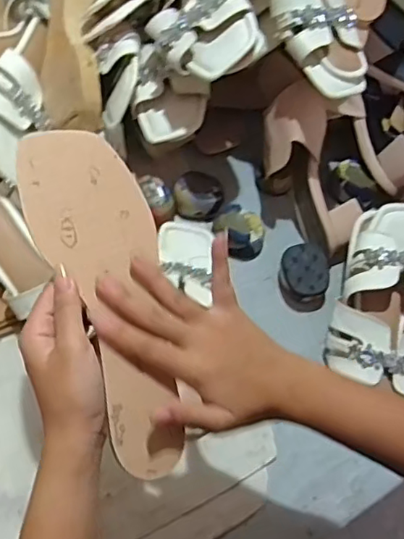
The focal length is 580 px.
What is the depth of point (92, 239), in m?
0.382
